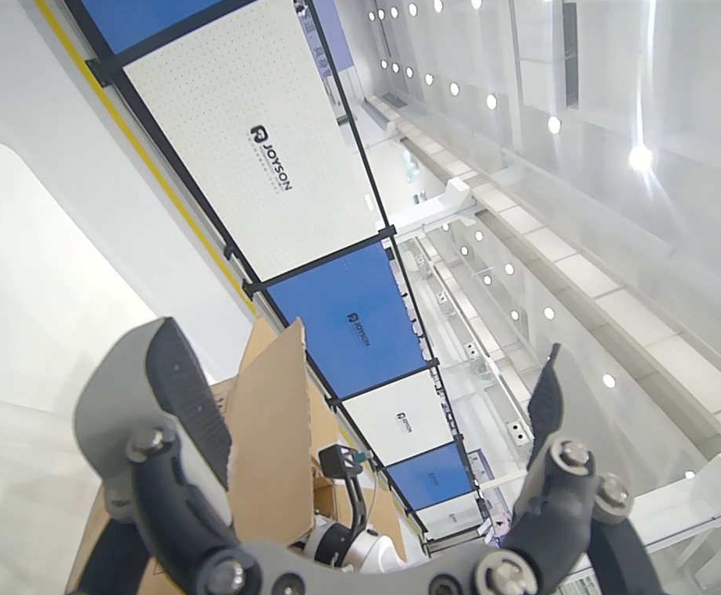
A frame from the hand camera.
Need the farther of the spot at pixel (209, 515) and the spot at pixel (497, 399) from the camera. The spot at pixel (497, 399).
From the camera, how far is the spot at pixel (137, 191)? About 1.96 m.
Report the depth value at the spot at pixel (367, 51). About 9.19 m.
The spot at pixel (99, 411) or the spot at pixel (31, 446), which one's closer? The spot at pixel (99, 411).
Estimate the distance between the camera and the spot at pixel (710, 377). About 4.41 m.
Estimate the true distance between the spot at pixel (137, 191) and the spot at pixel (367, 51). About 9.06 m.
